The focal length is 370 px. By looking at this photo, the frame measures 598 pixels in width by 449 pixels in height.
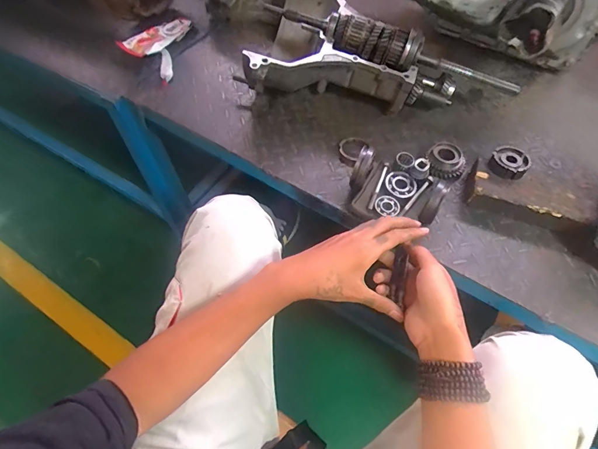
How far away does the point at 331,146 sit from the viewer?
0.70 m

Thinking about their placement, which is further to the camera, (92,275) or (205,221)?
(92,275)

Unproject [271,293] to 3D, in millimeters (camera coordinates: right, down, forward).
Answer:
(-31, 80, 424)

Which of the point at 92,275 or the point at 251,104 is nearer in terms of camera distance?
the point at 251,104

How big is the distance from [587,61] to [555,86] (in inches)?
6.12

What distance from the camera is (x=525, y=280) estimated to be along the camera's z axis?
0.55m

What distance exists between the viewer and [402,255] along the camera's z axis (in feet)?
1.62

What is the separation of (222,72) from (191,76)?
0.231 feet

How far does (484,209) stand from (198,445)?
55.3cm

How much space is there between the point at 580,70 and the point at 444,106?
38.6cm

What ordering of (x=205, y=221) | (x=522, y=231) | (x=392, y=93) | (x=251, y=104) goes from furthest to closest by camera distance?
(x=251, y=104) → (x=392, y=93) → (x=522, y=231) → (x=205, y=221)

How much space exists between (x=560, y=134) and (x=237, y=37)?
2.477 feet

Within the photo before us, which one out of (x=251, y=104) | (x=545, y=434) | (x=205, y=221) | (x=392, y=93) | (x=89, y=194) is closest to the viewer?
(x=545, y=434)

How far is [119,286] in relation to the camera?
1.41 meters

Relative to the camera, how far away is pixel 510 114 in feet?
2.48

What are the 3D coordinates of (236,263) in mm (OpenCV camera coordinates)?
(-82, 52, 484)

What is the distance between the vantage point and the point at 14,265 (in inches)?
49.98

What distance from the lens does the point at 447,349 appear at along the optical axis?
384mm

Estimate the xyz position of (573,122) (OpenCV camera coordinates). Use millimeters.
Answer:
(565, -210, 753)

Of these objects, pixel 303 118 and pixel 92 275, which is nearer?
pixel 303 118

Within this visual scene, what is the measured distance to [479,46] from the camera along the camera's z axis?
2.842 ft

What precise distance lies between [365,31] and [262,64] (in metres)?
0.20

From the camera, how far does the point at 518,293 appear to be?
540 mm
